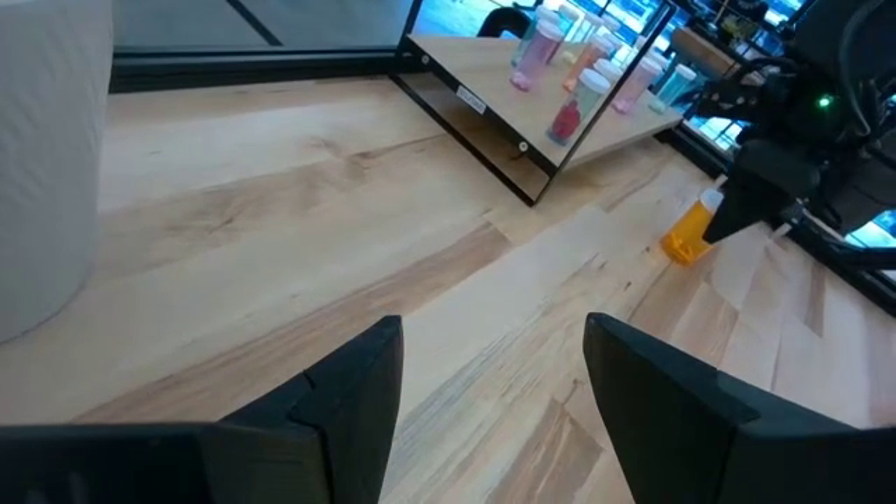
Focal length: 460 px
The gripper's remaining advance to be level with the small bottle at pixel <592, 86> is 29.6 cm.
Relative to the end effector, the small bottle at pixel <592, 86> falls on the right.
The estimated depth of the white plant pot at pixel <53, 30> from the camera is 11.3 cm.
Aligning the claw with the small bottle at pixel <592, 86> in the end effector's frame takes 10.3 cm to the right and 6.1 cm up.
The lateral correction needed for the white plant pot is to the left.
